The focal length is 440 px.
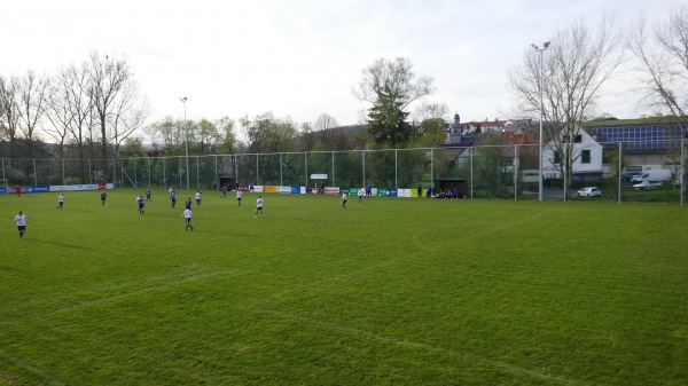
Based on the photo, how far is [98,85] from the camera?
75250mm

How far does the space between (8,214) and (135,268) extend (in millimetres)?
25979

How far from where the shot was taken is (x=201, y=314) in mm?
10281

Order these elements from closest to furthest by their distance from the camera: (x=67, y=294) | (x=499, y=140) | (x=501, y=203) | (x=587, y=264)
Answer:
(x=67, y=294), (x=587, y=264), (x=501, y=203), (x=499, y=140)

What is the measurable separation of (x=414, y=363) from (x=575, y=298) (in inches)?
220

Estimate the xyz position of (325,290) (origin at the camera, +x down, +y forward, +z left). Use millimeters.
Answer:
(2684, 12031, 521)

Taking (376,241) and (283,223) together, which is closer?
(376,241)

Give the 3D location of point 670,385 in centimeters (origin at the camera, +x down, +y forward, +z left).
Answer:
(298, 676, -505)

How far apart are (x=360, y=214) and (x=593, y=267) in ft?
56.1

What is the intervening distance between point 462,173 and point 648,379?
37.5m

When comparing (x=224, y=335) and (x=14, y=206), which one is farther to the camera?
(x=14, y=206)

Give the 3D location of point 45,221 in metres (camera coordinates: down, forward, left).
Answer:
(1.82, 27.80, 19.00)

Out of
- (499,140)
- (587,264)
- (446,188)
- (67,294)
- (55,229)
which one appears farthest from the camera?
(499,140)

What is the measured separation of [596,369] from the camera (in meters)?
7.31

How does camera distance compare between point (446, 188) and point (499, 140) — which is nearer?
point (446, 188)

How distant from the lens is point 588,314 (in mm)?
9812

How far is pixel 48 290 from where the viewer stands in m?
12.3

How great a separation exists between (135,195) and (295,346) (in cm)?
5244

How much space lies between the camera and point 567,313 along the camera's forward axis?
9.91 m

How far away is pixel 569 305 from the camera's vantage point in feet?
34.2

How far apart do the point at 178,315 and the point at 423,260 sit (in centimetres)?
848

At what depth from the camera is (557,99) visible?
146 ft

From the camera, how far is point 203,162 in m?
64.3
